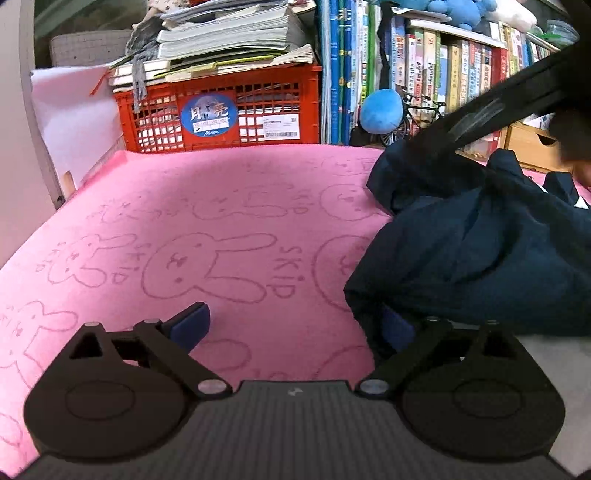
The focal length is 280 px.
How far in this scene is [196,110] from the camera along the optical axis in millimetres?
398

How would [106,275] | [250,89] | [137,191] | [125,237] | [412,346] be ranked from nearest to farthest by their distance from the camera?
[412,346], [106,275], [125,237], [137,191], [250,89]

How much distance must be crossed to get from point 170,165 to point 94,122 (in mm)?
177

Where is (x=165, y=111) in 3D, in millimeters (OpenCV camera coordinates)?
(-223, -220, 398)

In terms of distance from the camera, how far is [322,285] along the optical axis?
175 millimetres

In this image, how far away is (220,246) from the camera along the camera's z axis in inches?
8.28

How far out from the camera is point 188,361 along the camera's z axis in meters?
0.069

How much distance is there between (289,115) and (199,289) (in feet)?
1.043

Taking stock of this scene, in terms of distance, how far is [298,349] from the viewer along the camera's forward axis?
0.450 ft

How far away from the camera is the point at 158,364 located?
6.9 cm

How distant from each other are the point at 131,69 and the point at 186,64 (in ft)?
0.376

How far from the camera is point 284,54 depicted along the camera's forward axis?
0.970 ft

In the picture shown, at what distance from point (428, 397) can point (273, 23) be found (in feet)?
1.249

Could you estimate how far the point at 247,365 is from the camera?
12.9 cm

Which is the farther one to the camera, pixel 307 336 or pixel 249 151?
pixel 249 151

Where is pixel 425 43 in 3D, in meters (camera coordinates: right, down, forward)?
(0.218, -0.332, 0.342)

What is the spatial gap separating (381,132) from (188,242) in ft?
1.059

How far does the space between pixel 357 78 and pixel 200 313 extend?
403mm

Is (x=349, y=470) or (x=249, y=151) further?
(x=249, y=151)

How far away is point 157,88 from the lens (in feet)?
1.199

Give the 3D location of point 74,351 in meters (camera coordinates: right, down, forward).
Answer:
(-0.071, 0.036, 0.062)

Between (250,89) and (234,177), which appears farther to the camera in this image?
(250,89)

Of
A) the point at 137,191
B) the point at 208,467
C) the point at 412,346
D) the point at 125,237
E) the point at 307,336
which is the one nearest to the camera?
the point at 208,467
